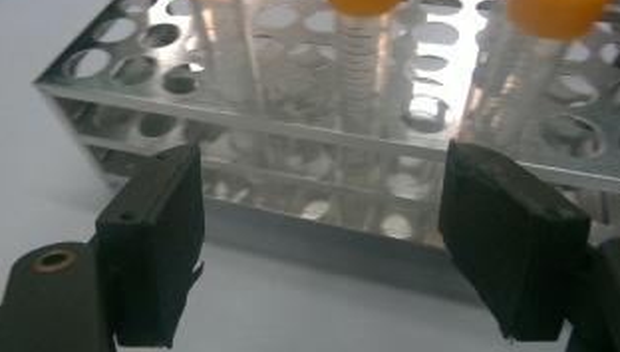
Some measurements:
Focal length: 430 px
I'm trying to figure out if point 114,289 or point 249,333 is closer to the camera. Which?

Point 114,289

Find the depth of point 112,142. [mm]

192mm

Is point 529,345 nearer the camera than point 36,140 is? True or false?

True

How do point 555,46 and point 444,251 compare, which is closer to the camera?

Point 555,46

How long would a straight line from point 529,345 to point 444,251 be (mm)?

49mm

